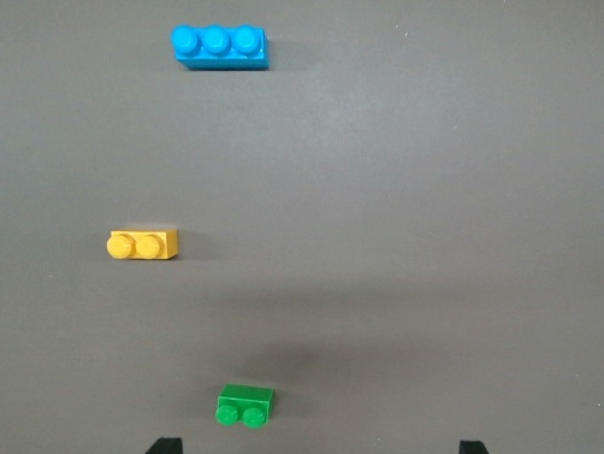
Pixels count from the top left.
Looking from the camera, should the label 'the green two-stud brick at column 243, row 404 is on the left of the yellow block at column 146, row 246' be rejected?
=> yes
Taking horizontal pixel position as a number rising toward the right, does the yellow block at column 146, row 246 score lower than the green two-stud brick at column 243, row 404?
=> yes
